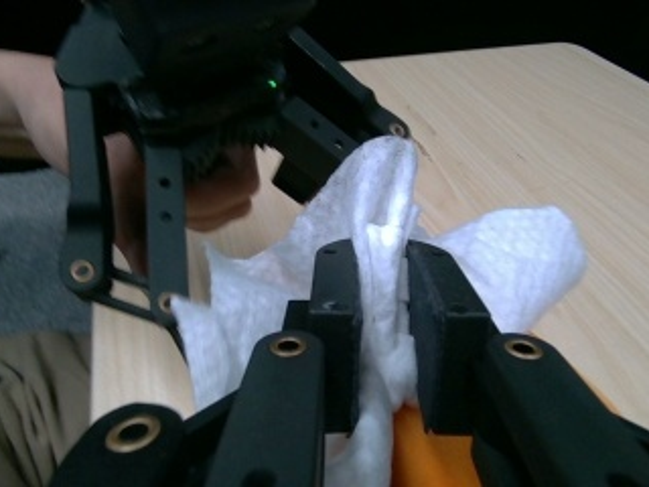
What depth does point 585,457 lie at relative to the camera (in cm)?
4.6

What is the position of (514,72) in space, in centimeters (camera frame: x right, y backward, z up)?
(22.5, -51.5, 20.3)

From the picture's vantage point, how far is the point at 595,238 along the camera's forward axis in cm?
31.1

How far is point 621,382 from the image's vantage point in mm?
229

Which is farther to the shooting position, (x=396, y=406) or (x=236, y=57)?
(x=236, y=57)

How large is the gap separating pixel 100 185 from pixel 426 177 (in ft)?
0.895

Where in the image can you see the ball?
(414, 449)

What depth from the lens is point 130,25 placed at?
120 millimetres

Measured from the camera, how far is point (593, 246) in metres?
0.305

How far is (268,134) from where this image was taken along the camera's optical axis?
0.496 feet

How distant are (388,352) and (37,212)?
144.6 centimetres

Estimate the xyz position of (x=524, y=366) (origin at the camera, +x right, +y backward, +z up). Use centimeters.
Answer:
(2.8, -6.1, -1.7)

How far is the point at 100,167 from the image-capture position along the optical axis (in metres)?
0.131

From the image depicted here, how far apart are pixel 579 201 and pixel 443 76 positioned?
0.760ft

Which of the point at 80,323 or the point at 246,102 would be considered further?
the point at 80,323

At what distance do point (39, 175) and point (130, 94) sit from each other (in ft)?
4.978

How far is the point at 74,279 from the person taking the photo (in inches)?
4.74

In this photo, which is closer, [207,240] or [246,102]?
[246,102]
